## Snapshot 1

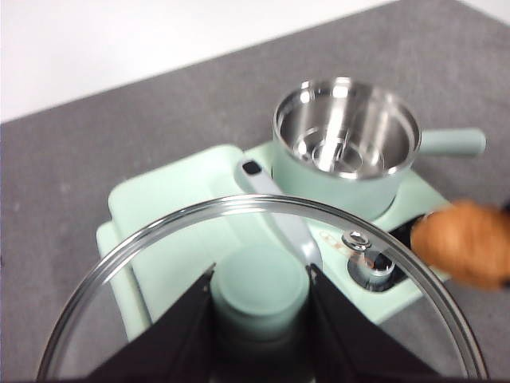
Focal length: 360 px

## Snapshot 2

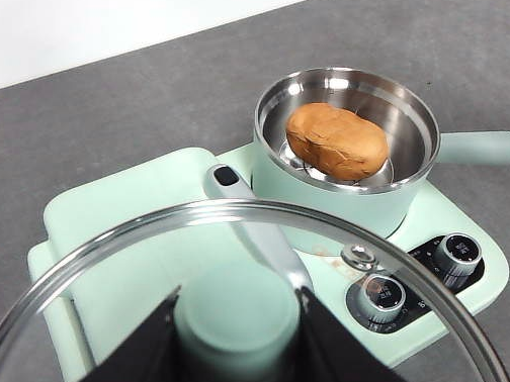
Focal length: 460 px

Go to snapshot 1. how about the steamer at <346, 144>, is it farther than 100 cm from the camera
no
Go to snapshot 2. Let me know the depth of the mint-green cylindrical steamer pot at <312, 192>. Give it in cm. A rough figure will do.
Seen from the camera, the mint-green cylindrical steamer pot at <312, 192> lies at a depth of 36 cm.
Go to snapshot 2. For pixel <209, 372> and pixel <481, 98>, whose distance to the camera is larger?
Of pixel <209, 372> and pixel <481, 98>, the more distant from the viewpoint is pixel <481, 98>.
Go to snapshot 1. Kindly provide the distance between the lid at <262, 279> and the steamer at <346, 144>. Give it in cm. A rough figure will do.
Between the lid at <262, 279> and the steamer at <346, 144>, the distance is 38 cm.
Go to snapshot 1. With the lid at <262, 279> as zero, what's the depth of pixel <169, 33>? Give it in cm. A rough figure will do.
The extra depth of pixel <169, 33> over the lid at <262, 279> is 55 cm.
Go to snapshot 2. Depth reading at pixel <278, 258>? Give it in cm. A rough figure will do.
Along the camera's viewing axis, pixel <278, 258> is 33 cm out.
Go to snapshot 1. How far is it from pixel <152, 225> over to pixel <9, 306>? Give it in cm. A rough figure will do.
The estimated distance from pixel <9, 306> to pixel <152, 225> is 35 cm.
